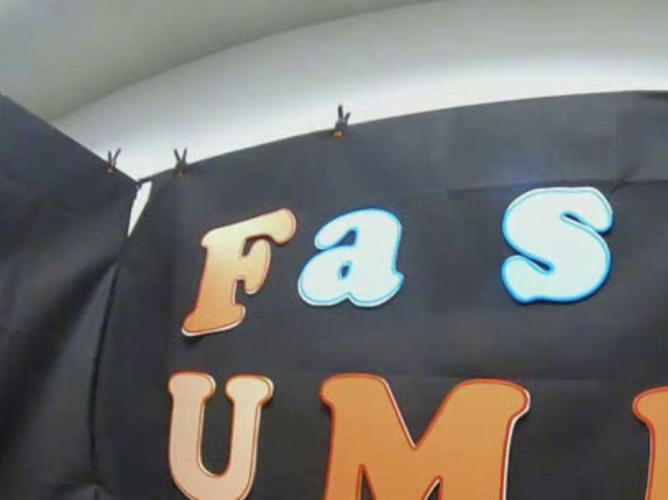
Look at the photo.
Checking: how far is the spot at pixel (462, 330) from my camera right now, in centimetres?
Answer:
Roughly 70.3 centimetres.
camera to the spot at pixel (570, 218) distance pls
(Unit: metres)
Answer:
Roughly 0.691 metres.
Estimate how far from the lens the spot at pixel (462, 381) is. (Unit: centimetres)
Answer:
Roughly 67.1 centimetres.
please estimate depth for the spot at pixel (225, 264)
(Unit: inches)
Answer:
Roughly 39.0 inches.
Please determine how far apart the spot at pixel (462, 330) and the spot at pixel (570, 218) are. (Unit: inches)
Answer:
Roughly 9.1 inches.
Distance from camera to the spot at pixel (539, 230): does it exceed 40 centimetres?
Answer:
Yes.
